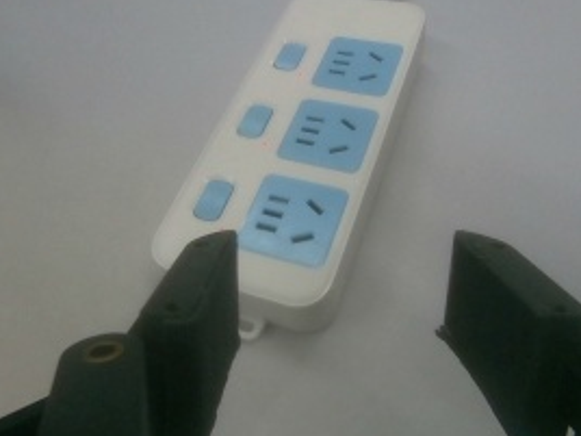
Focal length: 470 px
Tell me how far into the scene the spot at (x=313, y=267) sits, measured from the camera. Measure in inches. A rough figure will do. 6 inches
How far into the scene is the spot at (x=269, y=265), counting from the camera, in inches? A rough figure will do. 6 inches
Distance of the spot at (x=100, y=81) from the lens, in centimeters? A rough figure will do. 28 centimeters
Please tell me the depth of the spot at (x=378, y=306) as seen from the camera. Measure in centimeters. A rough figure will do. 18 centimeters
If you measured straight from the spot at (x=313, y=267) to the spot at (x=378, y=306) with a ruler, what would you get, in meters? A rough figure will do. 0.04 meters
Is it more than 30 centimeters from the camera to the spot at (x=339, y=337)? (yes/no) No
